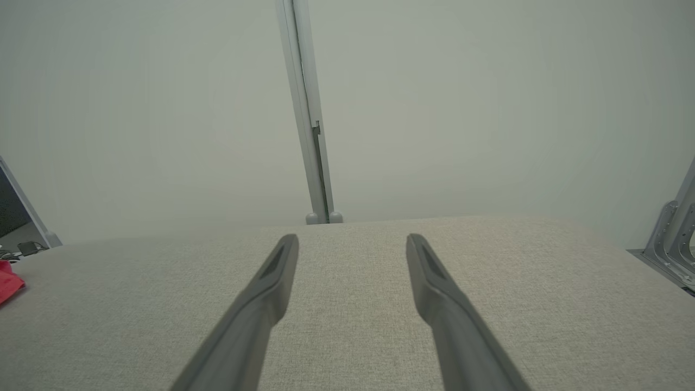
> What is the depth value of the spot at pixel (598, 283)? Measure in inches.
roughly 11.4in
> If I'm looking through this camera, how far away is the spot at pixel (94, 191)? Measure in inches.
roughly 33.2in
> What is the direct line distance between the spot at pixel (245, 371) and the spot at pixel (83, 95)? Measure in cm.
roughly 102.4cm
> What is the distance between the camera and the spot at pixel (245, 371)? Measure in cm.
roughly 6.1cm
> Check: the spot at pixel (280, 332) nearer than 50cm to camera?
yep
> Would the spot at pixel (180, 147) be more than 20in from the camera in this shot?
yep
